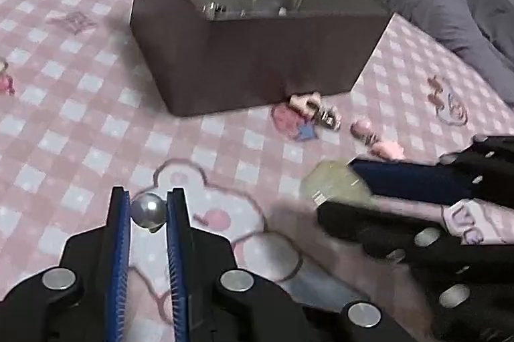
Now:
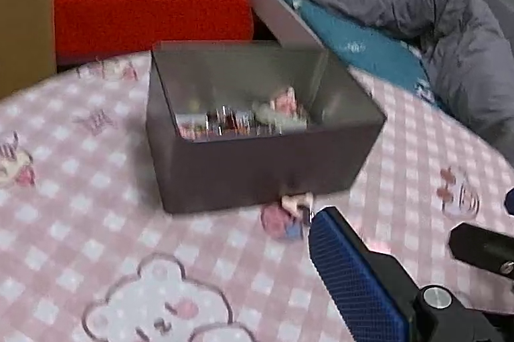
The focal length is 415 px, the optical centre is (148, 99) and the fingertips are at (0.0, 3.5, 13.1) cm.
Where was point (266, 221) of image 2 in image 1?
[278, 121]
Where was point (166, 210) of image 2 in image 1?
[172, 111]
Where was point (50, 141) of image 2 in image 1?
[26, 44]
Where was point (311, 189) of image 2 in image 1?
[317, 88]
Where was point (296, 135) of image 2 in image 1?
[316, 20]
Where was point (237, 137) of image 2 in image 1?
[262, 17]
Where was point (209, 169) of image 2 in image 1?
[228, 57]
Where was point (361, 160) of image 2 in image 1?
[364, 59]
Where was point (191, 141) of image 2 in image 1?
[214, 20]
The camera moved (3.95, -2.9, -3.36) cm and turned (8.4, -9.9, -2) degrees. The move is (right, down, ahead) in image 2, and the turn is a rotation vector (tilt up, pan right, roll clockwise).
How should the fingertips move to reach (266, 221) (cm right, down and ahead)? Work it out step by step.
Same point in image 1: (278, 121)
Lens distortion: small
Corrected for the turn = (278, 121) rotated by (-8.4, 9.9, 2) degrees = (364, 193)
Shift in x = 364 - 266 = 98 px
Pixels from centre = 364 - 148 = 216 px
Depth = (focal length * move right - pixels from centre * move ahead) / shift = (415 * 3.95 - 216 * (-3.36)) / 98 = (1639.25 - (-725.76)) / 98 = 2365.01 / 98 = 24.1 cm
Right of the camera ≈ 7.3 cm
Down from the camera ≈ 7.6 cm
Offset = (right, down, depth) - fingertips = (7.3, 7.6, 24.1) - (0.0, 3.5, 13.1) = (7.3, 4.1, 11.0) cm
If I closed now, would that point be between the fingertips? no
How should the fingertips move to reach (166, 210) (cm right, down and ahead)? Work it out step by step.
Same point in image 1: (172, 111)
Lens distortion: small
Corrected for the turn = (172, 111) rotated by (-8.4, 9.9, 2) degrees = (245, 176)
Shift in x = 245 - 166 = 79 px
Pixels from centre = 245 - 148 = 97 px
Depth = (focal length * move right - pixels from centre * move ahead) / shift = (415 * 3.95 - 97 * (-3.36)) / 79 = (1639.25 - (-325.92)) / 79 = 1965.17 / 79 = 24.9 cm
Right of the camera = (x - centre x) * depth / focal length = (166 - 148) * 24.9 / 415 = 1.1 cm
Down from the camera = (y - centre y) * depth / focal length = (210 - 99) * 24.9 / 415 = 6.7 cm
Offset = (right, down, depth) - fingertips = (1.1, 6.7, 24.9) - (0.0, 3.5, 13.1) = (1.1, 3.2, 11.8) cm
If I closed now, would that point be between the fingertips? no
